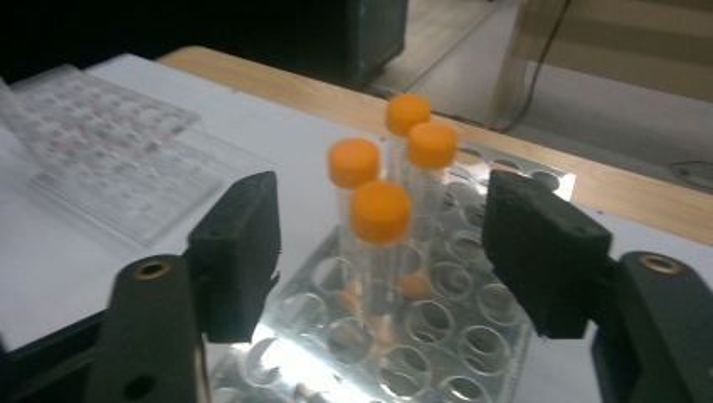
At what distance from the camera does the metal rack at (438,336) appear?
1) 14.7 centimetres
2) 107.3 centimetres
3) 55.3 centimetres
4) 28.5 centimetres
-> 1) 14.7 centimetres
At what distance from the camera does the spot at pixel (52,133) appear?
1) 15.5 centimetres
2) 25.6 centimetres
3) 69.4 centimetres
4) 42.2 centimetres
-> 2) 25.6 centimetres
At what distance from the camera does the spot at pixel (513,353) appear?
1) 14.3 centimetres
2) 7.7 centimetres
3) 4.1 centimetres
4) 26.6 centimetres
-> 1) 14.3 centimetres
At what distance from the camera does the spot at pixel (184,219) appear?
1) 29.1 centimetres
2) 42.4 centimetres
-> 1) 29.1 centimetres
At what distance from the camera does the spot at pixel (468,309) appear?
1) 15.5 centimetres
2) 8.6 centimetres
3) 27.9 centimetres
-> 1) 15.5 centimetres
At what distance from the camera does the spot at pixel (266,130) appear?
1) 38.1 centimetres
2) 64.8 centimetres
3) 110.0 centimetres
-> 1) 38.1 centimetres
